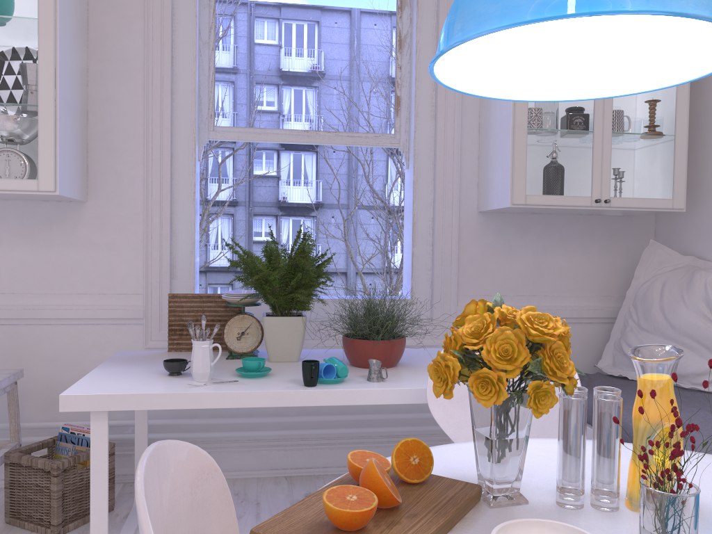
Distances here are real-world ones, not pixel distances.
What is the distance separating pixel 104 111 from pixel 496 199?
1777 millimetres

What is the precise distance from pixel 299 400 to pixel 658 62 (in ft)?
4.27

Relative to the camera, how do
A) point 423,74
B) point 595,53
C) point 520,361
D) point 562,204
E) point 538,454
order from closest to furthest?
point 520,361
point 538,454
point 595,53
point 562,204
point 423,74

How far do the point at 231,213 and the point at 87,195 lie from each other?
3.38m

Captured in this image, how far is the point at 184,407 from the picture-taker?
1.82 meters

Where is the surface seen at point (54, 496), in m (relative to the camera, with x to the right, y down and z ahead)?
(-1.07, 0.81, 2.19)

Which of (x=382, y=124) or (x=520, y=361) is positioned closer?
(x=520, y=361)

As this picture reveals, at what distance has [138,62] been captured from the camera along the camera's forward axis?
2.73 metres

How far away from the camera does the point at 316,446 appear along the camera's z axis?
290cm

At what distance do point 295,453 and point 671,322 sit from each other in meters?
1.78

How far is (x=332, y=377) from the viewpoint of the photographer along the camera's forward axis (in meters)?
1.97

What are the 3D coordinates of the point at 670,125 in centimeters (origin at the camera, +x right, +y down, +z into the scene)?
(138, -62, 270)

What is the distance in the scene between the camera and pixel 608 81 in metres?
1.41

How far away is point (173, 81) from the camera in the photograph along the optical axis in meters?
2.79

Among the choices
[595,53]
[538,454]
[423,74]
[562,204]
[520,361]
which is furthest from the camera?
[423,74]

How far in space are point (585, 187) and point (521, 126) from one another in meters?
0.38

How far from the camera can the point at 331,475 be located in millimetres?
2837

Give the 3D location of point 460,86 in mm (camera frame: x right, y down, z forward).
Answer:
(235, -405, 1384)

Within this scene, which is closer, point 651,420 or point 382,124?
point 651,420

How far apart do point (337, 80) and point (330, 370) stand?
5.28ft

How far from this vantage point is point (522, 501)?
3.40 ft

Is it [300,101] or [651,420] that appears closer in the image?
[651,420]

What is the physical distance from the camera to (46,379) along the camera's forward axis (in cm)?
272
